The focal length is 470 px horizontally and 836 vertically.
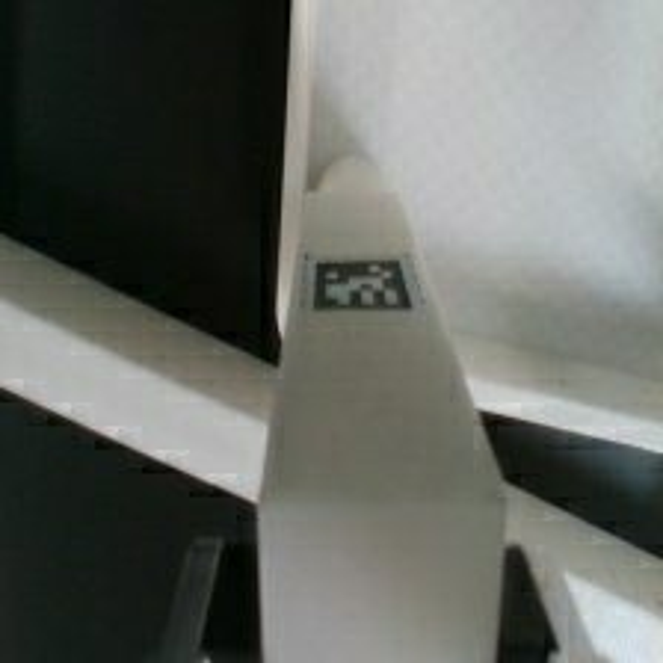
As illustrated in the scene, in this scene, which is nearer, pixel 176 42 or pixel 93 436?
pixel 176 42

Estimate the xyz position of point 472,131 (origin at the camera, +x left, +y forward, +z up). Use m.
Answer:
(-0.052, 0.178, 0.042)

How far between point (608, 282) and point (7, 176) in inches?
9.56

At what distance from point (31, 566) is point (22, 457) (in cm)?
3.5

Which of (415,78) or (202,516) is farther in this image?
(202,516)

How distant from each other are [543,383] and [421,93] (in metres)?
0.081

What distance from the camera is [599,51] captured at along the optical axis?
17.1cm

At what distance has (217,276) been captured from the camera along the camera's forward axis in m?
0.194

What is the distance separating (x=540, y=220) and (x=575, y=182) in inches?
0.58

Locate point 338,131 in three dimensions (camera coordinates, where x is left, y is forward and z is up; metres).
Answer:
(-0.001, 0.180, 0.042)

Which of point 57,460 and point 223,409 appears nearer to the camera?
point 223,409

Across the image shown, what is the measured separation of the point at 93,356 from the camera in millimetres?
171

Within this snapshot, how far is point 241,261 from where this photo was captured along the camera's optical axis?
0.632 ft

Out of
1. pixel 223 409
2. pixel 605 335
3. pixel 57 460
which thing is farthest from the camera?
pixel 57 460

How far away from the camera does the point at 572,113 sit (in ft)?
0.577

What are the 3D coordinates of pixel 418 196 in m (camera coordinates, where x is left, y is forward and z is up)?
(-0.033, 0.184, 0.029)

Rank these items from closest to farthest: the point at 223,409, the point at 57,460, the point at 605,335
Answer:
the point at 223,409 → the point at 605,335 → the point at 57,460

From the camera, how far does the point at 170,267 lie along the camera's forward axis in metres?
0.194

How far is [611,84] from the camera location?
0.569 feet

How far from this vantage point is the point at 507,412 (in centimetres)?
18.3

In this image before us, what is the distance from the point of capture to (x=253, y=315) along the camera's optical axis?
7.76 inches

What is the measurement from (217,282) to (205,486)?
0.188 feet

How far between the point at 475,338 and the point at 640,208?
0.224 feet
